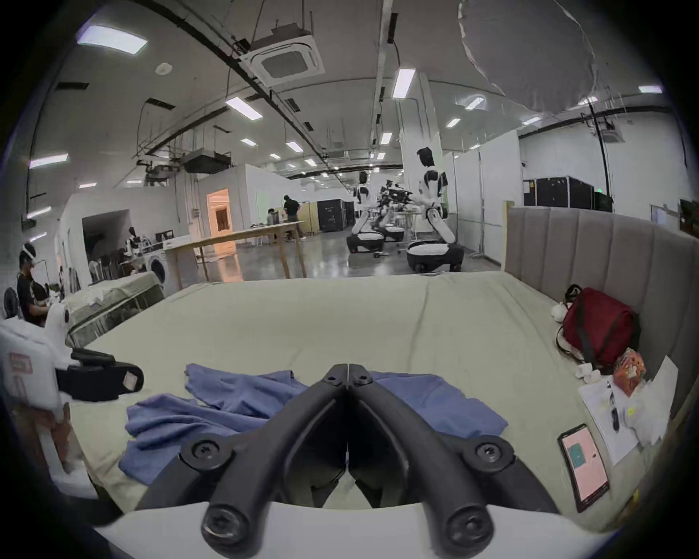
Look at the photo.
Question: Which sits closer to the camera, the spot at pixel (395, 311) or the spot at pixel (511, 281), in this frame?
Answer: the spot at pixel (395, 311)

Question: Estimate the distance between the camera and the spot at pixel (313, 302). Roughly is fine.
Answer: 79 cm

Question: I'd like the distance from the camera to the spot at pixel (420, 195). Roughly is fine.
Answer: 212 cm

Question: Compute the norm of the vector from the spot at pixel (209, 322) to the spot at pixel (395, 311). Roughly is fine.
Answer: 69 cm

